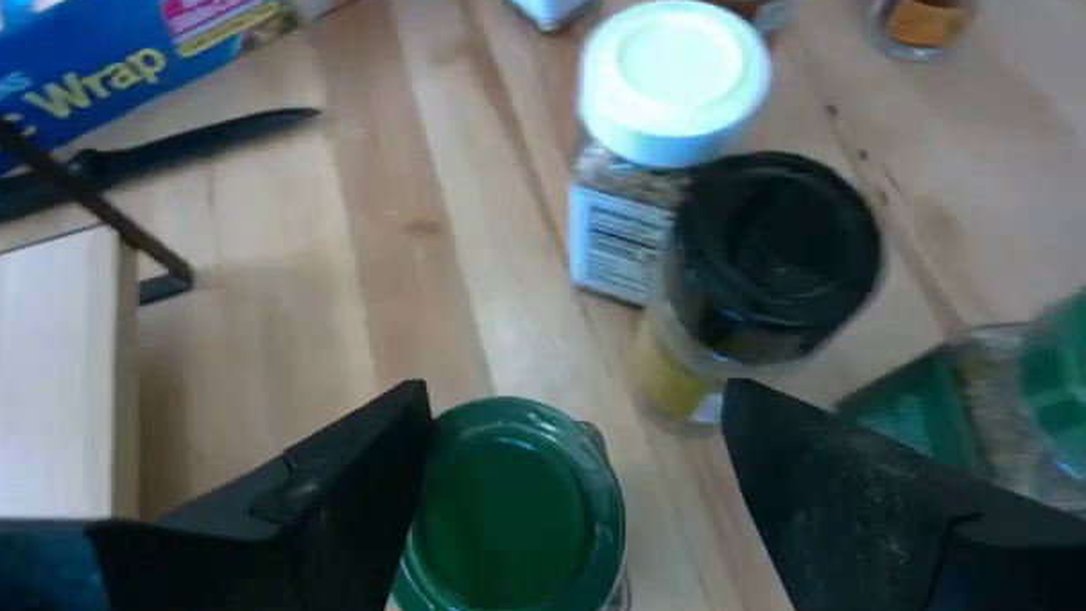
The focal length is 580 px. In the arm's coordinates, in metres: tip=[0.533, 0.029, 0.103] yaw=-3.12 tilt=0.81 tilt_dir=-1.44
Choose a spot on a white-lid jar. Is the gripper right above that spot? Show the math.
White-lid jar: at (674, 86)
Where the gripper would land: (570, 405)
Offset right in the image ≈ 0.028 m
Offset up in the image ≈ 0.075 m
Image right, in the arm's axes = (cos(yaw), sin(yaw)) = (cos(-3.12), sin(-3.12)) = (-1.000, -0.022)
Image up, in the arm's axes = (-sin(yaw), cos(yaw)) = (0.022, -1.000)
Move = offset right * image right + offset up * image up = 0.028 * (-1.000, -0.022) + 0.075 * (0.022, -1.000) = (-0.026, -0.076) m
Goal = tip + move = (0.533, 0.029) + (-0.026, -0.076) = (0.507, -0.047) m
Length of the move = sqrt((-0.026)^2 + (-0.076)^2) = 0.080 m
Lined up (within 0.02 m)? 0.080 >= 0.02, so no
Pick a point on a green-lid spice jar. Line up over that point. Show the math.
Green-lid spice jar: at (513, 533)
Where the gripper would land: (570, 405)
Offset right in the image ≈ -0.010 m
Offset up in the image ≈ -0.023 m
Image right, in the arm's axes = (cos(yaw), sin(yaw)) = (cos(-3.12), sin(-3.12)) = (-1.000, -0.022)
Image up, in the arm's axes = (-sin(yaw), cos(yaw)) = (0.022, -1.000)
Move = offset right * image right + offset up * image up = -0.010 * (-1.000, -0.022) + (-0.023) * (0.022, -1.000) = (0.009, 0.023) m
Goal = tip + move = (0.533, 0.029) + (0.009, 0.023) = (0.542, 0.052) m
Length of the move = sqrt(0.009^2 + 0.023^2) = 0.025 m
Already lined up (within 0.02 m)? 0.025 >= 0.02, so no
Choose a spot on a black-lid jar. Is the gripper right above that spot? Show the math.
Black-lid jar: at (778, 255)
Where the gripper would land: (570, 405)
Offset right in the image ≈ 0.045 m
Offset up in the image ≈ 0.032 m
Image right, in the arm's axes = (cos(yaw), sin(yaw)) = (cos(-3.12), sin(-3.12)) = (-1.000, -0.022)
Image up, in the arm's axes = (-sin(yaw), cos(yaw)) = (0.022, -1.000)
Move = offset right * image right + offset up * image up = 0.045 * (-1.000, -0.022) + 0.032 * (0.022, -1.000) = (-0.044, -0.033) m
Goal = tip + move = (0.533, 0.029) + (-0.044, -0.033) = (0.489, -0.004) m
Length of the move = sqrt((-0.044)^2 + (-0.033)^2) = 0.055 m
Lined up (within 0.02 m)? 0.055 >= 0.02, so no
